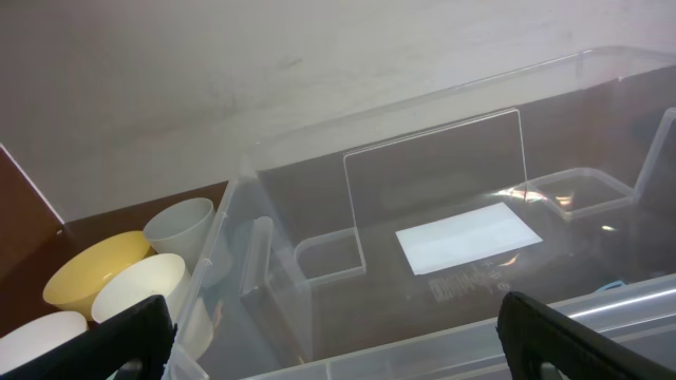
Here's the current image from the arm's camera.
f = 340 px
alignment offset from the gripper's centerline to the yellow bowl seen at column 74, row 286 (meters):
left by 0.31, then down by 0.21
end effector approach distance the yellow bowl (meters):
0.24
